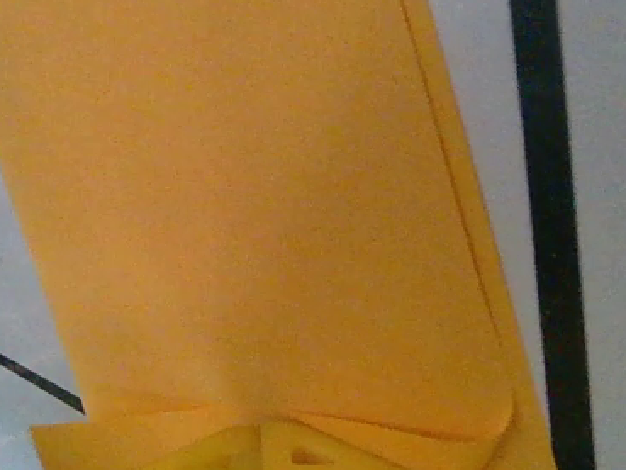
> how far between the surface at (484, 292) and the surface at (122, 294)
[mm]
Estimated: 69 mm.
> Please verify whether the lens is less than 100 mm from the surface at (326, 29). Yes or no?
yes
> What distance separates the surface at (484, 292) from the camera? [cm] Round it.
About 7 cm from the camera.
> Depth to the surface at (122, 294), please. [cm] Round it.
Roughly 11 cm.
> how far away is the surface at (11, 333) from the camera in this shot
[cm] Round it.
Approximately 17 cm.
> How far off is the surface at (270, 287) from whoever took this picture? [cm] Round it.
Approximately 9 cm.
